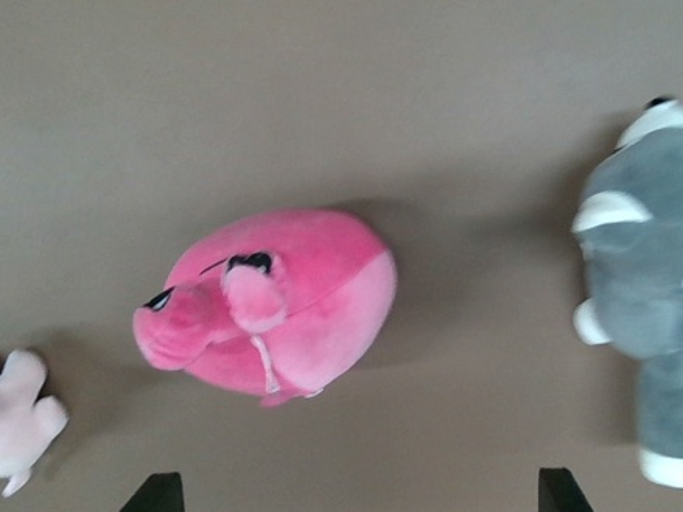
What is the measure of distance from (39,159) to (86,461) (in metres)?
0.316

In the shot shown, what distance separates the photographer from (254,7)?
521mm

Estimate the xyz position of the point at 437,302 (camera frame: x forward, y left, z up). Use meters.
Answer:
(0.535, -0.087, -0.042)

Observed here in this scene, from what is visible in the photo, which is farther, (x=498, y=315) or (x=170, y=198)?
(x=170, y=198)

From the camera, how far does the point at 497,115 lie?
49.0 centimetres

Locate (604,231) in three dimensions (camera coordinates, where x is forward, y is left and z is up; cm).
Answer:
(33.9, -15.4, 1.5)

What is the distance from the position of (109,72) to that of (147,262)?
176 mm

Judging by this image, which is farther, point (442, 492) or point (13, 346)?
point (13, 346)

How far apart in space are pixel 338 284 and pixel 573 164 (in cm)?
22.3

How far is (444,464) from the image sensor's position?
0.566 m

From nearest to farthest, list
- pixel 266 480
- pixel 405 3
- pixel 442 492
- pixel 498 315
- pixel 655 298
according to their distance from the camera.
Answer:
pixel 655 298
pixel 405 3
pixel 498 315
pixel 442 492
pixel 266 480

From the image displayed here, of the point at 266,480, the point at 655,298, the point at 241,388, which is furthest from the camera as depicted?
the point at 266,480

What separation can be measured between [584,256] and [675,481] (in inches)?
7.40

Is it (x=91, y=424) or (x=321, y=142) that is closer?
(x=321, y=142)

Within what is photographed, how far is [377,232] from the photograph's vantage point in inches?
21.05

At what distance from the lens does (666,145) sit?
1.118 ft

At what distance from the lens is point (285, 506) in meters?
0.617

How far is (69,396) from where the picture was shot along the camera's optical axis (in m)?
0.649

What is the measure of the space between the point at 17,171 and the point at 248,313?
367 mm

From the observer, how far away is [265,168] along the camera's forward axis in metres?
0.547

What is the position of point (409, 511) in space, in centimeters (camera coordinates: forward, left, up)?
(58.5, -6.8, -25.1)

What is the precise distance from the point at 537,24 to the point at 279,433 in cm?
44.1

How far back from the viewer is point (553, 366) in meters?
0.521
